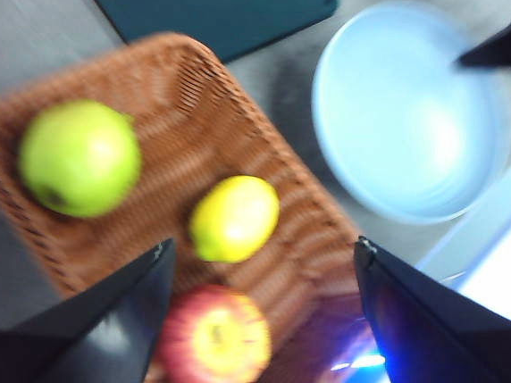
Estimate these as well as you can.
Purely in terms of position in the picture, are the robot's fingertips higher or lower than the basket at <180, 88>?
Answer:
Lower.
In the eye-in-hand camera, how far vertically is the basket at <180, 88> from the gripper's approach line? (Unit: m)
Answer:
0.01 meters up.
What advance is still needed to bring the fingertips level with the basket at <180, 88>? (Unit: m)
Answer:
0.26 meters.
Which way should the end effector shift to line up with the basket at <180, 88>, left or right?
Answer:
Left.
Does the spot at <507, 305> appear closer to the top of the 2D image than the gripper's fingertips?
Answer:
No.
